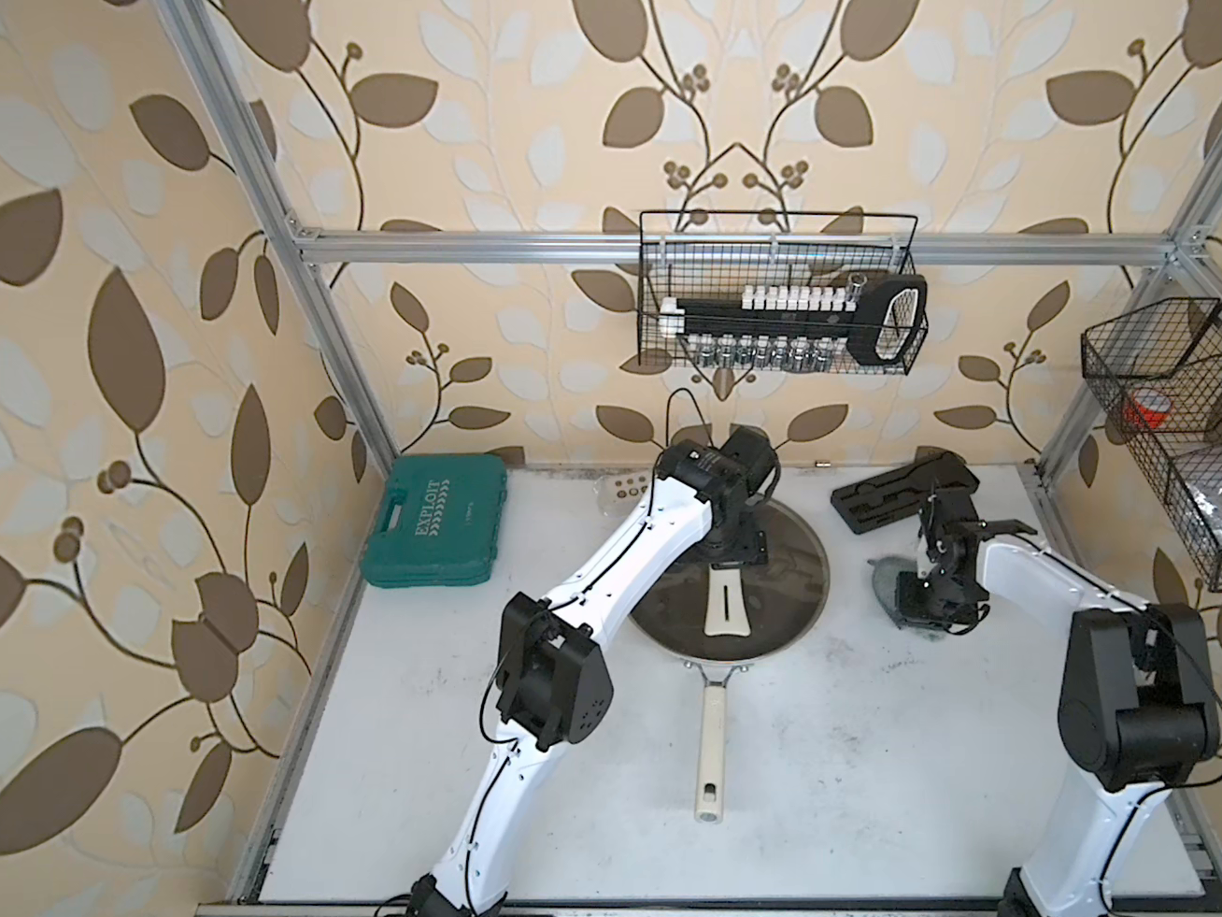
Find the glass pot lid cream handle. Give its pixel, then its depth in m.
(716, 613), 0.870 m
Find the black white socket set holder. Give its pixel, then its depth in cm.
(769, 328), 87.2 cm
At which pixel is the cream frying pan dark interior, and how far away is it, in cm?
(714, 663), 91.0 cm
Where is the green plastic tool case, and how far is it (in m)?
(444, 516), 1.092 m
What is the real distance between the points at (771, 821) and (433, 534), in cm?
64.7
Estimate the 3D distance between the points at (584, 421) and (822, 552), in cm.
47.0
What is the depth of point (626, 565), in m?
0.61
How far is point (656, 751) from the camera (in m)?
0.90
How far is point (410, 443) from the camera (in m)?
1.24
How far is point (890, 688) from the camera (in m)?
0.97
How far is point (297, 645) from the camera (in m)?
0.98
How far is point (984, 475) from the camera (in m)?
1.22
